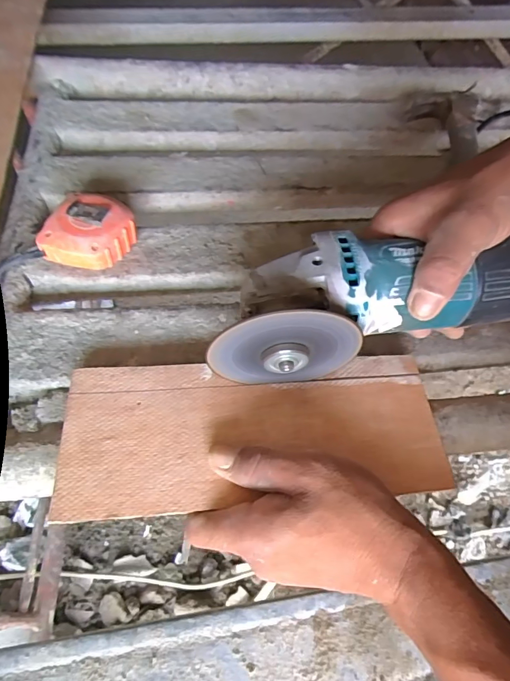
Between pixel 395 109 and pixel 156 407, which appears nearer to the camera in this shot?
pixel 156 407

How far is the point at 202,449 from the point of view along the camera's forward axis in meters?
0.269

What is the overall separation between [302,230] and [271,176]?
0.264ft

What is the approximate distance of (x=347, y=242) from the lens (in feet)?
0.868

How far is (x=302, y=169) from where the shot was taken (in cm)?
45.3

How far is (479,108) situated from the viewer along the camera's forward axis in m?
0.504

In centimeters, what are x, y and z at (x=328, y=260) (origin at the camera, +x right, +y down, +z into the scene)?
(4.5, -4.9, 25.6)

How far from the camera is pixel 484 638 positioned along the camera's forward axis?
0.630 feet

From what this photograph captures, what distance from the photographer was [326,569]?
0.225 metres

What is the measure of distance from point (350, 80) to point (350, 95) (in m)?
0.018

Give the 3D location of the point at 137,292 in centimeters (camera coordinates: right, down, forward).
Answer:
(-10.3, -4.2, 36.4)

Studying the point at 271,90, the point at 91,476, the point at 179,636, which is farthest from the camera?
the point at 271,90

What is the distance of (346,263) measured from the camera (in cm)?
25.5

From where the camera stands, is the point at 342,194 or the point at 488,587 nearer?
the point at 488,587

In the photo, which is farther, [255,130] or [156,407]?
[255,130]

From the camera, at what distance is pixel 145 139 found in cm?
47.5

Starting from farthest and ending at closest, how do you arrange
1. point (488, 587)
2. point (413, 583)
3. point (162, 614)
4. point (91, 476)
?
point (162, 614), point (488, 587), point (91, 476), point (413, 583)

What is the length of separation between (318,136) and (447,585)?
1.528 ft

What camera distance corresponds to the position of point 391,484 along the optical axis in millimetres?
268

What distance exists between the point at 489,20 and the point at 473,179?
0.935 meters

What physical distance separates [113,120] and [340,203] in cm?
27.7

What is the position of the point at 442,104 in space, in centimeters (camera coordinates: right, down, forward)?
(22.7, -28.5, 50.4)

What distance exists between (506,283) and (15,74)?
547mm
